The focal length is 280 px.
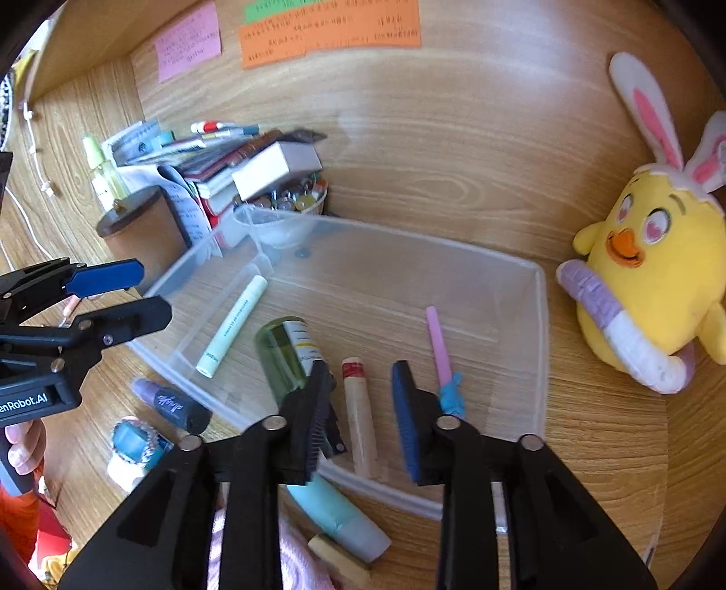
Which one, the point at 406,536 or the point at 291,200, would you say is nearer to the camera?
the point at 406,536

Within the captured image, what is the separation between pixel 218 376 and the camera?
0.203 metres

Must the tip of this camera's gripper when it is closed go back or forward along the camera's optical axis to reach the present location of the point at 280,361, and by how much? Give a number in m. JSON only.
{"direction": "forward", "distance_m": 0.031}

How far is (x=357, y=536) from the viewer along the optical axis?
0.376 feet

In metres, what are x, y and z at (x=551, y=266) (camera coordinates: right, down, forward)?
(0.221, -0.040, 0.264)

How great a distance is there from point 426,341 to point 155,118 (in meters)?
0.524

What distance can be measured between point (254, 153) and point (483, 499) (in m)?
0.300

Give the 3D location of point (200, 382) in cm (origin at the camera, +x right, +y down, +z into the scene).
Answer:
(-12.9, 6.7, 19.8)

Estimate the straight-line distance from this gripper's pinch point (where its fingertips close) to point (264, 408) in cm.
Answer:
9.7

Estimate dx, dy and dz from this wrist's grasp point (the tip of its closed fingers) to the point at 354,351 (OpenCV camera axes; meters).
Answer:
(-0.004, 0.002, 0.084)

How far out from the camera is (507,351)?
20.0 centimetres

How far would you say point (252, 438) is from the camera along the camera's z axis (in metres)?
0.068

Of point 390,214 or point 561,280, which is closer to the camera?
point 561,280

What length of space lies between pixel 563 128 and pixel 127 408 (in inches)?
18.81

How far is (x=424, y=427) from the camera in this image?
3.06 inches

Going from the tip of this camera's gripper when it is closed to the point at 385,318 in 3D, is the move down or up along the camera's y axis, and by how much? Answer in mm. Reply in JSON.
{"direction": "up", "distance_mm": 22}

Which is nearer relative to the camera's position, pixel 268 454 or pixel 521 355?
pixel 268 454

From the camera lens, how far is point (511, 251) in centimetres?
28.5

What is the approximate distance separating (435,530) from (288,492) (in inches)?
3.72

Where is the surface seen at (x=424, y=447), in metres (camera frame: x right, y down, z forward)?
(0.019, 0.042, 0.071)

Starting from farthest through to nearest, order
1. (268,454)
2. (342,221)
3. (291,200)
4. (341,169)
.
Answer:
(341,169) → (291,200) → (342,221) → (268,454)

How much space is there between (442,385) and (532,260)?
20.0 cm

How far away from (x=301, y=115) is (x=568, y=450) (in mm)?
402

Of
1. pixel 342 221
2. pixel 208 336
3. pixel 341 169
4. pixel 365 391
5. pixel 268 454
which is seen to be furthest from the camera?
pixel 341 169

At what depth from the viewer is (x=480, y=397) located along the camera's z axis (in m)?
0.178

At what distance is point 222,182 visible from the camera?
0.259m

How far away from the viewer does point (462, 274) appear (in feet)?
0.628
